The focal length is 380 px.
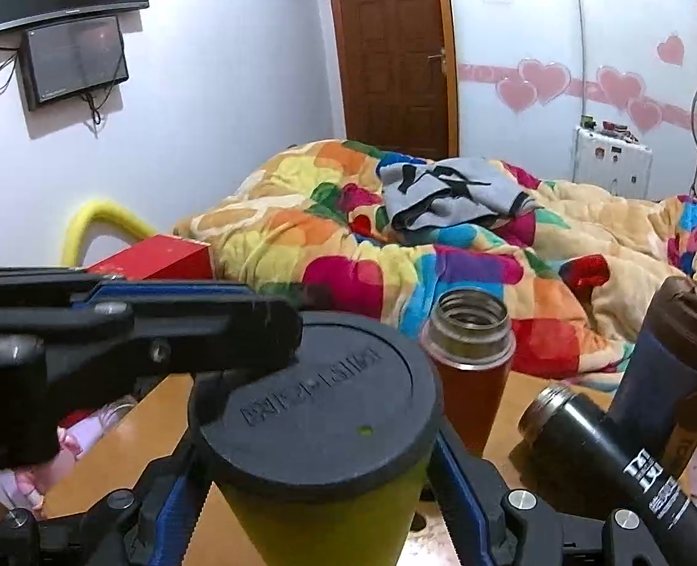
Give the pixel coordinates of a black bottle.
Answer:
(629, 494)

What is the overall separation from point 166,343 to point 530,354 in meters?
0.517

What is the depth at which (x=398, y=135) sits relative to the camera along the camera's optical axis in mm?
2689

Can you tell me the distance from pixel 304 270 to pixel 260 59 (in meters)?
1.868

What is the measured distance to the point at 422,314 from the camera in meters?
0.542

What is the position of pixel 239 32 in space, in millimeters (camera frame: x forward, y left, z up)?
(1687, 540, 1367)

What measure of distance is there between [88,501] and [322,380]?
0.930ft

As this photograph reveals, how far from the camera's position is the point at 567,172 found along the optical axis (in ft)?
5.959

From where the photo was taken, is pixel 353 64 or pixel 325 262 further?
pixel 353 64

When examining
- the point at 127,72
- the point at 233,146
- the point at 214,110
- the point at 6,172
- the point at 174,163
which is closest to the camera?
the point at 6,172

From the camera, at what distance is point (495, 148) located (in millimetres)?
1954

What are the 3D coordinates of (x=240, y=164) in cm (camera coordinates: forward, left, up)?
(191.3, 55.8, 63.5)

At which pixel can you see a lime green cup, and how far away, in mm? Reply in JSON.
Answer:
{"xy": [325, 542], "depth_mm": 78}

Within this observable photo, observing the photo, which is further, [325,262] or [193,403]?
[325,262]

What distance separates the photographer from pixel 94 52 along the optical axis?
0.938 metres

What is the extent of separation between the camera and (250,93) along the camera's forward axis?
6.162 feet

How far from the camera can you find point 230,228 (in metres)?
0.674

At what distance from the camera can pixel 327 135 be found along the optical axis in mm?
2769

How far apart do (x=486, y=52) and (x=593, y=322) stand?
1.783 m
